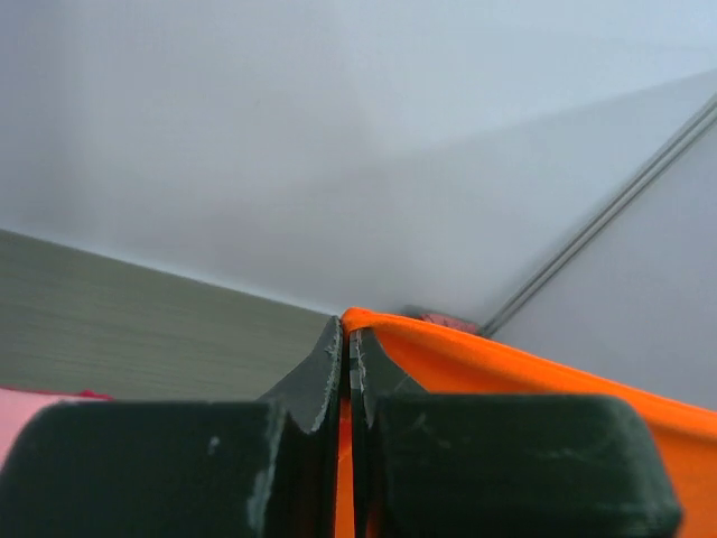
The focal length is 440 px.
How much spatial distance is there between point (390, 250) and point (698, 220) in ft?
1.989

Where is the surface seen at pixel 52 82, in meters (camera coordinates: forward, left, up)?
(0.617, 0.436, 0.268)

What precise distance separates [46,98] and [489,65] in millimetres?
683

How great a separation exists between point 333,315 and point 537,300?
52.1cm

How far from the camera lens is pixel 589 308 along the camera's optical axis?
99.5 centimetres

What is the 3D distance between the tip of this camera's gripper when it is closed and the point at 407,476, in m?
0.117

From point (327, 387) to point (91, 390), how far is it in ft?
2.205

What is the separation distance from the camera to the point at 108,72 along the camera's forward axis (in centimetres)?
62.1

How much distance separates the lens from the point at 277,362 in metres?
0.843

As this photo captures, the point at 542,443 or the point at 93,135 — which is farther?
the point at 93,135

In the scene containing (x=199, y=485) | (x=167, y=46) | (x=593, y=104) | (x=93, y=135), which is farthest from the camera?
(x=593, y=104)

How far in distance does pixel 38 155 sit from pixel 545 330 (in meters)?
1.089

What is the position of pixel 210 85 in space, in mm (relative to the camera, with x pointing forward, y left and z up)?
(661, 226, 281)

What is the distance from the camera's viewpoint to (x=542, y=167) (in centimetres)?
89.6

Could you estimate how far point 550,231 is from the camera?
3.370 ft

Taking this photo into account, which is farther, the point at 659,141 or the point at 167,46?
the point at 659,141

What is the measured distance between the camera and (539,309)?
3.629 feet

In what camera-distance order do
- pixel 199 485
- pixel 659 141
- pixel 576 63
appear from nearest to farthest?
1. pixel 199 485
2. pixel 576 63
3. pixel 659 141

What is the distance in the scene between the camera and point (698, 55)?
0.792 metres

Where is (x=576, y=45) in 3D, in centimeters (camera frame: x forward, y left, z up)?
(73.4, -36.6, 38.1)

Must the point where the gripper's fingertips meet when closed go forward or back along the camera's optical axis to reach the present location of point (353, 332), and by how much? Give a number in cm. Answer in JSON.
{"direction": "back", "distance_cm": 2.2}

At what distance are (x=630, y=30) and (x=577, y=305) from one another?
567 millimetres

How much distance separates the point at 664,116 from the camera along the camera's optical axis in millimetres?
868

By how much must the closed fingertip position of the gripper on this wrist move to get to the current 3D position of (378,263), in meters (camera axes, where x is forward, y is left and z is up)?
(0.838, -0.045, 0.035)

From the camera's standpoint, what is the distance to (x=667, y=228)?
0.892 meters

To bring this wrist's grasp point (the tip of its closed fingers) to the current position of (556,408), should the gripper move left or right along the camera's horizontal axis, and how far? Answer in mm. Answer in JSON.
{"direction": "right", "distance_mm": 19}

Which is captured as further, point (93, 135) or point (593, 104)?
point (593, 104)
